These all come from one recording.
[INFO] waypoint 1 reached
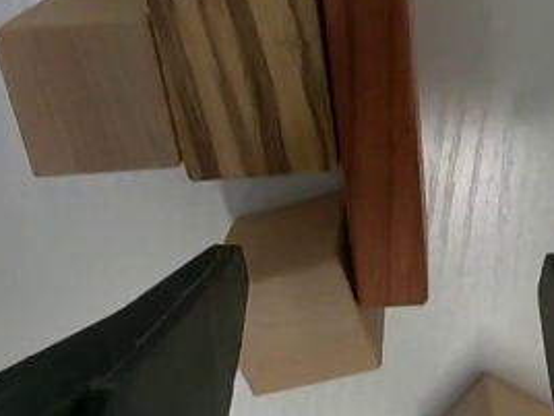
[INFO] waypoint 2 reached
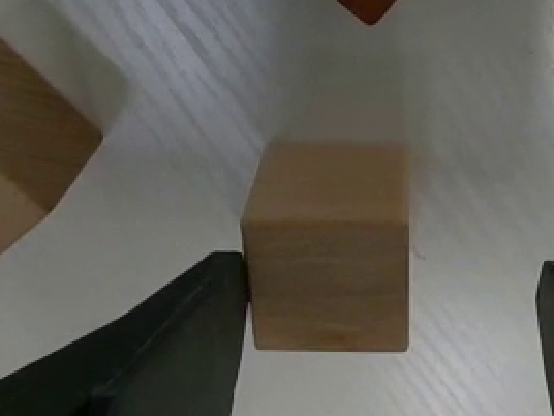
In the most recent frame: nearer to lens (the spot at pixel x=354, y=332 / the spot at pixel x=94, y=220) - the spot at pixel x=354, y=332
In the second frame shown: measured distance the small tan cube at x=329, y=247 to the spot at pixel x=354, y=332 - 2.0cm
